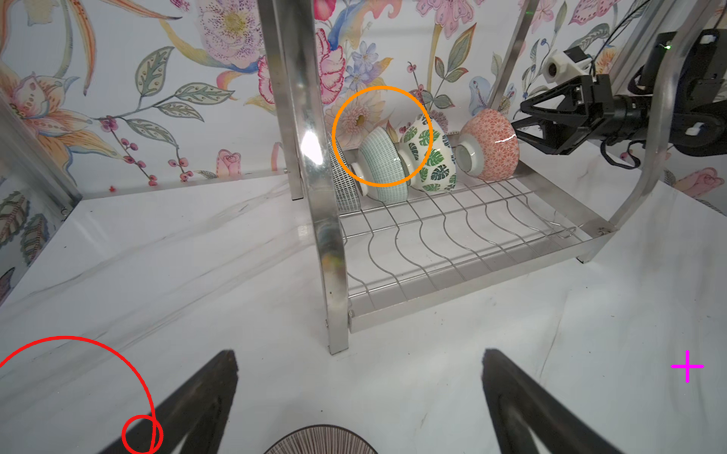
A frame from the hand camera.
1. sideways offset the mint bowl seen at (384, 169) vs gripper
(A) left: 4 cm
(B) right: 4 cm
(B) right: 4 cm
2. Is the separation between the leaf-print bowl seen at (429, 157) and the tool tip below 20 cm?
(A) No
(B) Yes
(A) No
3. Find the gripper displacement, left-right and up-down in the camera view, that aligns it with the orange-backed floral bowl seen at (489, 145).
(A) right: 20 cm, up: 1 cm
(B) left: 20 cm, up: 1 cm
(A) right: 20 cm, up: 1 cm
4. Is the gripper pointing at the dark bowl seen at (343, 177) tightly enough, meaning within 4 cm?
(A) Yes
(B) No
(A) Yes
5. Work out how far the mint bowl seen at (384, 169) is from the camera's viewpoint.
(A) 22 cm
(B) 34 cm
(B) 34 cm
